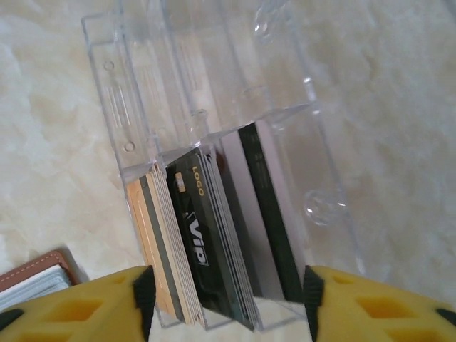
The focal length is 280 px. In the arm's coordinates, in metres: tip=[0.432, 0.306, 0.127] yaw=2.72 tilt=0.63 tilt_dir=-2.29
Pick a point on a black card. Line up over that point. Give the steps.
Black card: pixel (196, 228)
Spot straight below the gripper: (207, 257)
Error right in the image ≈ -0.004 m
Error up in the image ≈ 0.015 m
Image right, in the arm's axes = (cos(yaw), sin(yaw)) = (cos(2.72), sin(2.72)) = (-0.912, 0.409)
Image up, in the arm's axes = (-sin(yaw), cos(yaw)) = (-0.409, -0.912)
Move = error right × image right + error up × image up = -0.004 × (-0.912, 0.409) + 0.015 × (-0.409, -0.912) = (-0.002, -0.015) m
Target = tip + move = (0.432, 0.306) + (-0.002, -0.015) = (0.430, 0.291) m
Distance to move = √((-0.002)² + (-0.015)²) = 0.015 m
Lined up already (within 0.02 m)? 0.015 < 0.02, so yes
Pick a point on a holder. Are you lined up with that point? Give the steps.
Holder: pixel (32, 274)
Spot straight below the gripper: (207, 257)
Error right in the image ≈ -0.103 m
Error up in the image ≈ -0.015 m
Image right, in the arm's axes = (cos(yaw), sin(yaw)) = (cos(2.72), sin(2.72)) = (-0.912, 0.409)
Image up, in the arm's axes = (-sin(yaw), cos(yaw)) = (-0.409, -0.912)
Move = error right × image right + error up × image up = -0.103 × (-0.912, 0.409) + (-0.015) × (-0.409, -0.912) = (0.100, -0.028) m
Target = tip + move = (0.432, 0.306) + (0.100, -0.028) = (0.532, 0.278) m
Distance to move = √(0.100² + (-0.028)²) = 0.104 m
Lined up (within 0.02 m)? 0.104 ≥ 0.02, so no
